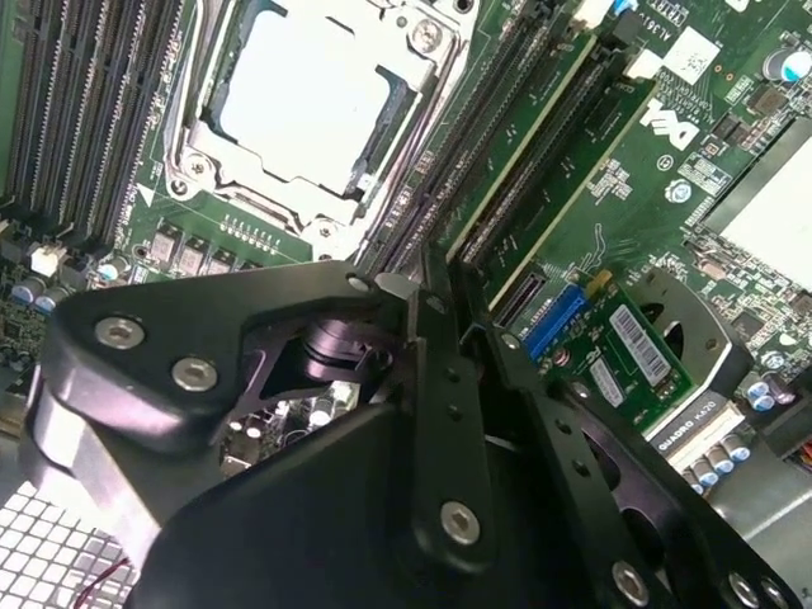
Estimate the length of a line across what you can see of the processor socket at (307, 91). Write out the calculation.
True size ≈ 7.2 cm
Edge pixels: (199, 45), (421, 141)
Size in the image = √((421 − 199)² + (141 − 45)²) = 242 px
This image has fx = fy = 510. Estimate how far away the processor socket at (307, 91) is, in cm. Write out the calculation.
Distance from the camera = focal length × true size ÷ size in the image = 510 × 7.2 ÷ 242 = 15.2 cm
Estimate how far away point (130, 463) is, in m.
0.066
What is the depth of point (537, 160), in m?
0.162
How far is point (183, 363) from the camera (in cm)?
7.3
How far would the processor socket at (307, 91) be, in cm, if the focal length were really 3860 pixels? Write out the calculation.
Distance from the camera = focal length × true size ÷ size in the image = 3860 × 7.2 ÷ 242 = 114.8 cm
